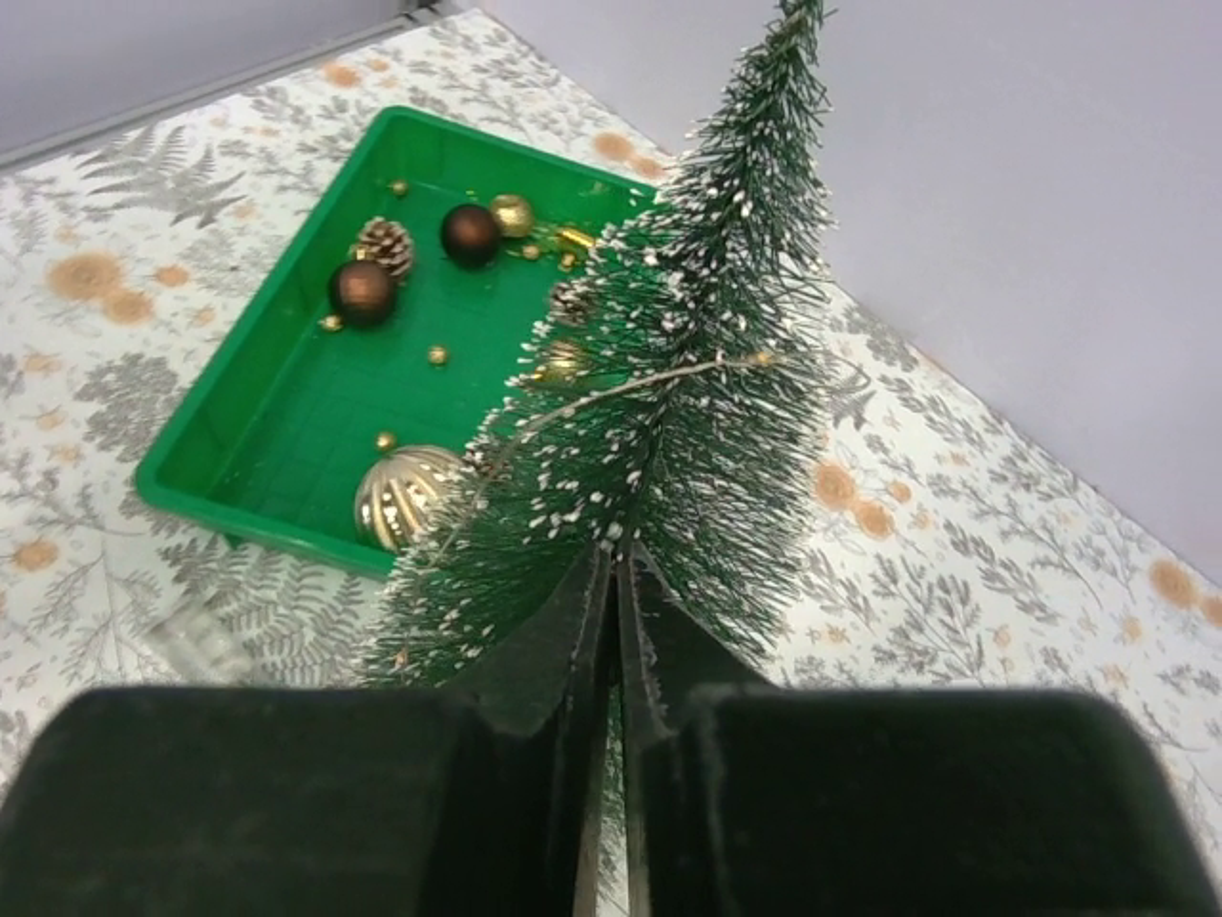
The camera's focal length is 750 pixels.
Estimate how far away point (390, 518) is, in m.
0.41
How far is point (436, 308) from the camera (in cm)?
57.2
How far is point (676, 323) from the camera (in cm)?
13.8
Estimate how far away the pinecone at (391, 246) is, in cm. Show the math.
Actual size: about 4.3 cm
Edges: (365, 224), (412, 264)
Size in pixels = sqrt((412 - 365)^2 + (264 - 224)^2) = 62 px
Depth = focal length * actual size / size in pixels = 750 * 4.3 / 62 = 52.0 cm
